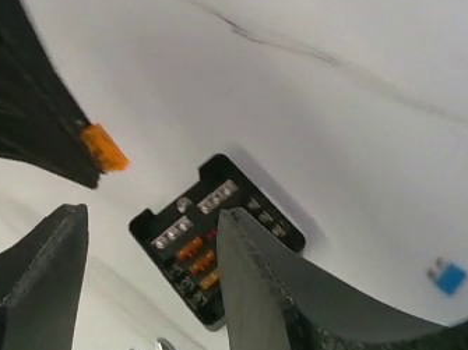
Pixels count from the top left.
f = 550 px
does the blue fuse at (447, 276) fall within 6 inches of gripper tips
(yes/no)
No
